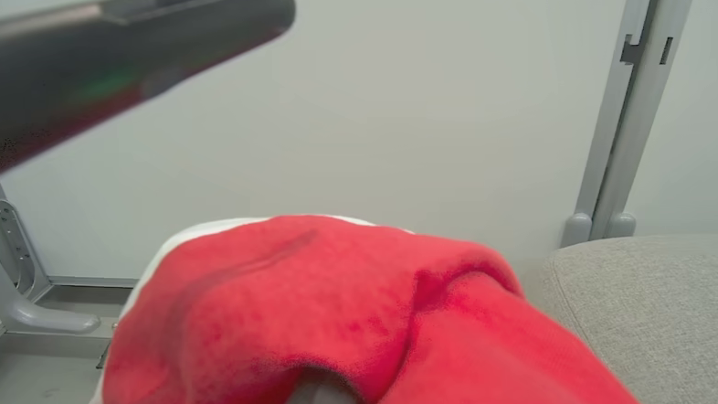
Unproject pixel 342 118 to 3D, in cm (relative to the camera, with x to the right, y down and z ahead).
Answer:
(-2.5, -12.1, 67.2)

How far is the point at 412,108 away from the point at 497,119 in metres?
0.12

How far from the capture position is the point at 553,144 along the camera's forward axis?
0.67m

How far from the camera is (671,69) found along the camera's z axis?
61.0 cm

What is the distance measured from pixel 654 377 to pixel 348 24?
52.5cm

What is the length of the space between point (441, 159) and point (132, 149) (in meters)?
0.48

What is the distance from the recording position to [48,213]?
78.1 centimetres

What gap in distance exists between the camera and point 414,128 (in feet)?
2.20

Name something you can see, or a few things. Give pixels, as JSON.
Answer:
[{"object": "red fabric", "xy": [421, 379]}]

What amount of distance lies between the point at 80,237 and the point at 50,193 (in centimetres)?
9.0

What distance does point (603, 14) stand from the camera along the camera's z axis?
23.19 inches

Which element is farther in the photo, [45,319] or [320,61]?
[45,319]

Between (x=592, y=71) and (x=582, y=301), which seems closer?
(x=582, y=301)

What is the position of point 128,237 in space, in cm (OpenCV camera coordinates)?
(-40.6, 6.3, 79.5)

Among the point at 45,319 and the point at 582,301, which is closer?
the point at 582,301

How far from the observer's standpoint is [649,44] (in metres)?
0.60

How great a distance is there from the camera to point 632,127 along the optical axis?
650mm

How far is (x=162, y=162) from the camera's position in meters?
0.72
